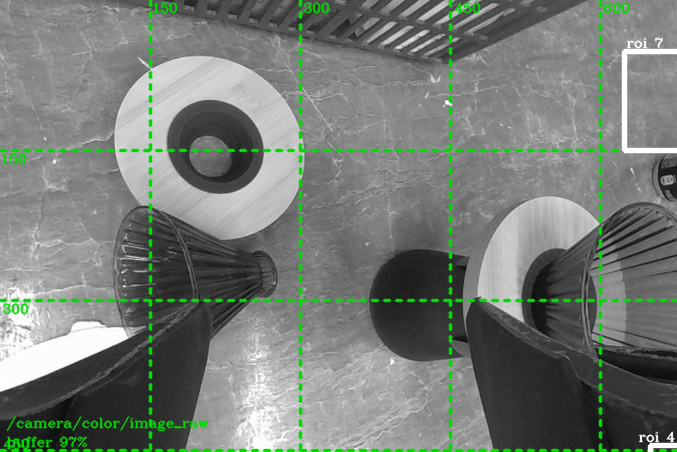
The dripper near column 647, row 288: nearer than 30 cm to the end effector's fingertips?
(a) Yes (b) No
a
